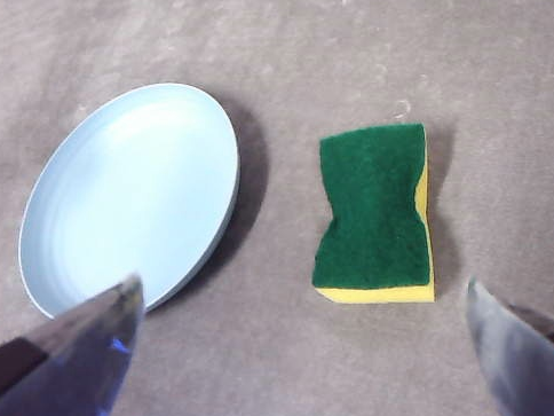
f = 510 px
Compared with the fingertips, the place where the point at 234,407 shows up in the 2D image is lower.
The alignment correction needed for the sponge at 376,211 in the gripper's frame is 4 centimetres right and 5 centimetres down.
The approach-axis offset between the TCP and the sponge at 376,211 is 16 centimetres.
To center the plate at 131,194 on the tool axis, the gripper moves 14 centimetres left and 8 centimetres down.
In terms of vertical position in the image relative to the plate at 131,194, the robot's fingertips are further down.
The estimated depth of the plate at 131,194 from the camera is 42 centimetres.
